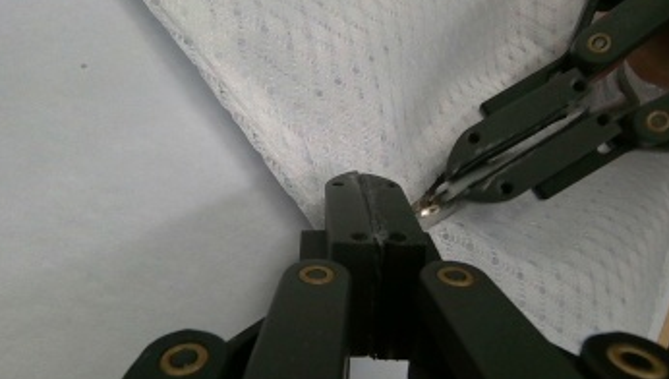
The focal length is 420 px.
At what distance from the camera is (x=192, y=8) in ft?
0.368

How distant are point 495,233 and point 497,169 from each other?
0.025 meters

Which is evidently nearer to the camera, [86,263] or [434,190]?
[86,263]

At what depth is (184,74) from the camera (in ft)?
0.356

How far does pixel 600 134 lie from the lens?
0.107 meters

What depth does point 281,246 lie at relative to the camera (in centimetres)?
10.7

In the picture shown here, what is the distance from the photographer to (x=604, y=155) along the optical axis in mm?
112

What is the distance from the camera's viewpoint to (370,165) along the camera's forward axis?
12.4 cm

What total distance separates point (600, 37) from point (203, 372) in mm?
120

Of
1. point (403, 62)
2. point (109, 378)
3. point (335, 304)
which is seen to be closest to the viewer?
point (335, 304)

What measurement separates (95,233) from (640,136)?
0.431ft

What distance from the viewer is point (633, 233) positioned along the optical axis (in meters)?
0.149

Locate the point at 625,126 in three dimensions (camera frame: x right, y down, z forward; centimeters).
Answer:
(7.3, -1.6, 10.8)

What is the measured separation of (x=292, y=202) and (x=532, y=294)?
7.5cm

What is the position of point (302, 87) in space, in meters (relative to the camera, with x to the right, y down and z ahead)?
(-0.009, -0.029, 0.122)

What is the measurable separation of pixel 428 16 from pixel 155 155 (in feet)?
0.349

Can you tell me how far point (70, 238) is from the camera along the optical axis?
0.086m

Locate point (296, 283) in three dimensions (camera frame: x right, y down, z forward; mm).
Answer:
(-6, 15, 66)

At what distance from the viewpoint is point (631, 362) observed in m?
0.054

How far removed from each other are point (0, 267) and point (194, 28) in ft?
0.236

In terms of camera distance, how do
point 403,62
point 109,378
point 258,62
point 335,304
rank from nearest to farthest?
1. point 335,304
2. point 109,378
3. point 258,62
4. point 403,62

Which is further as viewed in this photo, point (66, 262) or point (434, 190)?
point (434, 190)

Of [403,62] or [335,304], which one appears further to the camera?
[403,62]
